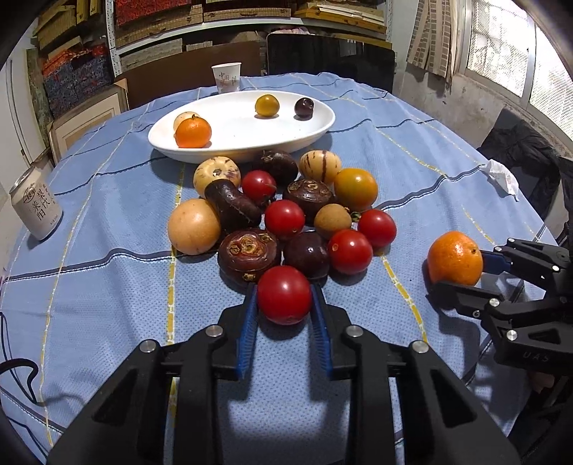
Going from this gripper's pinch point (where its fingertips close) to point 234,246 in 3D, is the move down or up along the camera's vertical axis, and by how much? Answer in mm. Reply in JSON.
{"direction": "up", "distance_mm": 28}

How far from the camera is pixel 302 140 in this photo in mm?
200

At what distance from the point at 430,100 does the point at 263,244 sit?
1.75 meters

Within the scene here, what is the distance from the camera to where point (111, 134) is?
0.36 m

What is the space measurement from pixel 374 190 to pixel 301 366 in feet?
0.47

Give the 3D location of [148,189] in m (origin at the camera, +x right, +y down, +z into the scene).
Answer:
(-0.151, -0.052, 0.209)

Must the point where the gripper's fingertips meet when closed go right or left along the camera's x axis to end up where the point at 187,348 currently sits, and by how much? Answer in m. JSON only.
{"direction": "left", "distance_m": 0.033}

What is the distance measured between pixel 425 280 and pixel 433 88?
167.8cm

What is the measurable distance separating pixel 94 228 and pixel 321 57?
2.99 meters

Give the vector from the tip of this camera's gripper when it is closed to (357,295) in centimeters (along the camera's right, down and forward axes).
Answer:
(4.9, 0.4, 0.5)

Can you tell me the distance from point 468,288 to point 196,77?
4.695 feet

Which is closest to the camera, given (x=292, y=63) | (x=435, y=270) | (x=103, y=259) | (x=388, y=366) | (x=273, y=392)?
(x=388, y=366)

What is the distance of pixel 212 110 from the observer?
32.3cm

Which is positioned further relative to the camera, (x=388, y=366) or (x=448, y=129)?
(x=448, y=129)

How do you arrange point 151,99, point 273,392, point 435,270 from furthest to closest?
point 151,99 → point 435,270 → point 273,392

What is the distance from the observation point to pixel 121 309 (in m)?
0.12

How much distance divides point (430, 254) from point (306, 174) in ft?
0.40

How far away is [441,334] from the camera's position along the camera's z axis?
10.9 centimetres

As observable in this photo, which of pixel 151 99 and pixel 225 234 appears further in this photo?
pixel 151 99

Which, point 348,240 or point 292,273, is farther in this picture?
point 348,240

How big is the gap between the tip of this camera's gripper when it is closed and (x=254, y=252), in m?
0.03

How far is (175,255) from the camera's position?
156mm

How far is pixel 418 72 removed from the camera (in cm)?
104.3

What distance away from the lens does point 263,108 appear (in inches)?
11.58

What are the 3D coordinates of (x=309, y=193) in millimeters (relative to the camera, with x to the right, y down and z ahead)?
(20, -33, 168)

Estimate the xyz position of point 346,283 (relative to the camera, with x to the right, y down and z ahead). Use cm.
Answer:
(4.2, 3.2, 14.1)

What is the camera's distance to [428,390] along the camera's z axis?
4.3cm
